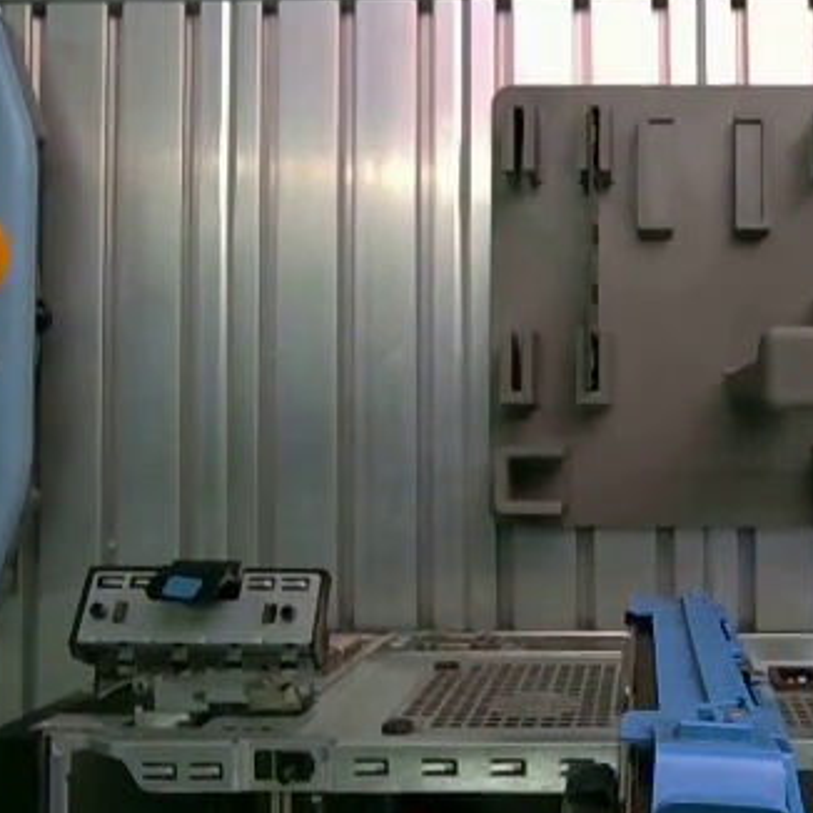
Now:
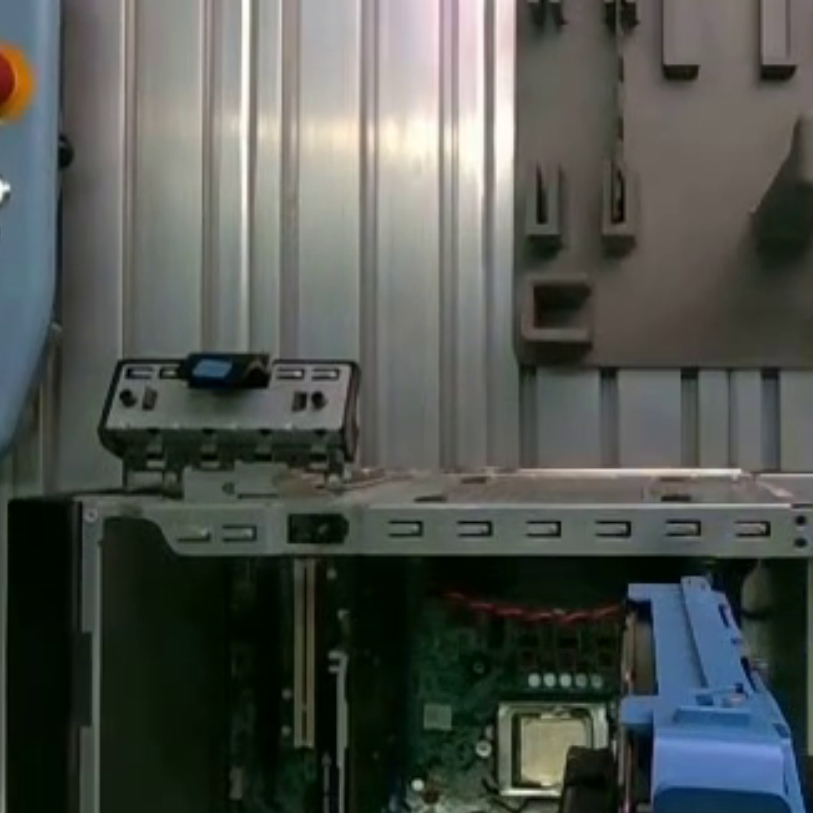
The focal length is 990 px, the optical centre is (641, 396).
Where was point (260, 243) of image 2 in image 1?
[239, 402]
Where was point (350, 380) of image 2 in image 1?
[320, 589]
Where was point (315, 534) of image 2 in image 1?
[282, 774]
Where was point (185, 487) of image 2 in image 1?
[156, 694]
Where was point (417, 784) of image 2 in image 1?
out of view
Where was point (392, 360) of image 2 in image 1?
[370, 517]
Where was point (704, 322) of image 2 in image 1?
[679, 482]
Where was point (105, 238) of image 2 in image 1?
[84, 395]
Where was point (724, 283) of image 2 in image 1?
[699, 442]
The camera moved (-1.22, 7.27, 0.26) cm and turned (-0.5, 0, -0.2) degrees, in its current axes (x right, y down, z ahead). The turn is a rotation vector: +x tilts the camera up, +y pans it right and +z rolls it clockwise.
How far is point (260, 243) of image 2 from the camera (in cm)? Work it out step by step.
In image 1: (239, 402)
Lens distortion: small
Corrected for the turn = (239, 402) rotated by (0.5, 0, 0.2) degrees = (239, 392)
Disparity in y = 392 - 243 = 149 px
Pixels from centre = 392 - 396 = -4 px
Depth = (focal length · move down - pixels from centre · move ahead) / disparity = (990 · 7.27 - (-4) · 0.26) / 149 = (7197.3 - (-1.04)) / 149 = 7198.34 / 149 = 48.3 cm
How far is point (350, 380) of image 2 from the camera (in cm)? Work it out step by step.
In image 1: (320, 589)
Lens distortion: small
Corrected for the turn = (320, 589) rotated by (0.5, 0, 0.2) degrees = (320, 579)
Disparity in y = 579 - 380 = 199 px
Pixels from centre = 579 - 396 = 183 px
Depth = (focal length · move down - pixels from centre · move ahead) / disparity = (990 · 7.27 - 183 · 0.26) / 199 = (7197.3 - 47.58) / 199 = 7149.72 / 199 = 35.9 cm
